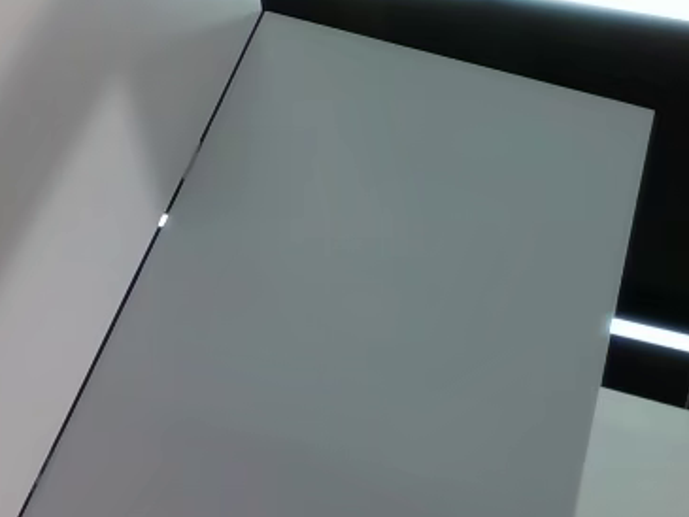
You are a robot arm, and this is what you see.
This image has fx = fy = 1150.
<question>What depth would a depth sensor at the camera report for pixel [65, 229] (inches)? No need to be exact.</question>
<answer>33 inches</answer>
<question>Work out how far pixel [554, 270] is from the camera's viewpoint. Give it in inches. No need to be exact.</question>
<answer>40 inches</answer>
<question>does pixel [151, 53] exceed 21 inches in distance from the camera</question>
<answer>yes</answer>
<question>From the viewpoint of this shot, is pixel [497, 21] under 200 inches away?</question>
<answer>yes</answer>
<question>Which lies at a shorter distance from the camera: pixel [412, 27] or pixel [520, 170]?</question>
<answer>pixel [520, 170]</answer>
